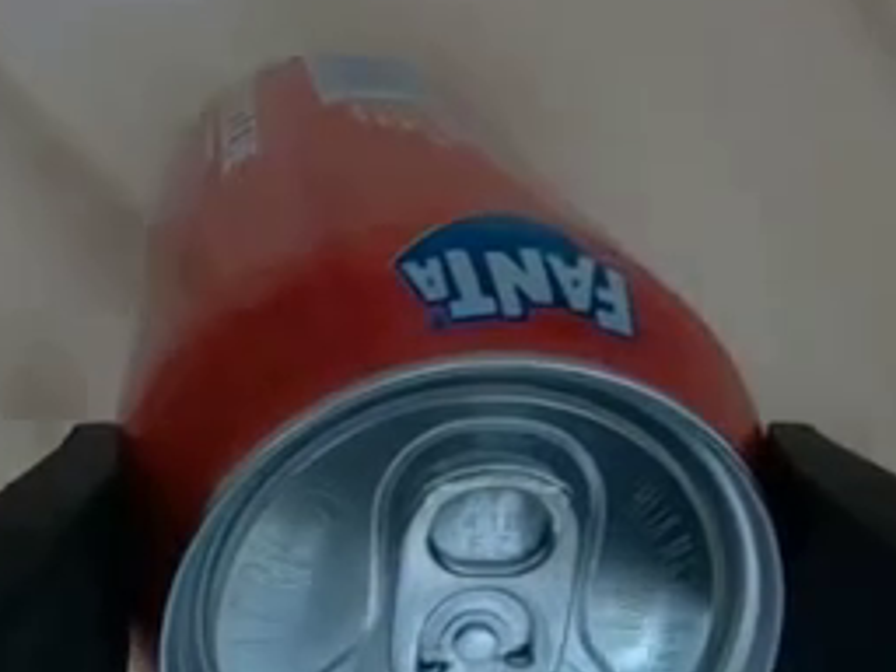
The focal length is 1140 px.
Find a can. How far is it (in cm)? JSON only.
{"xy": [463, 596], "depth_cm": 9.0}
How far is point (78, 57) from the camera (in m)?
0.219
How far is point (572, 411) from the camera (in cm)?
8.5
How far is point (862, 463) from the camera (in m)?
0.091
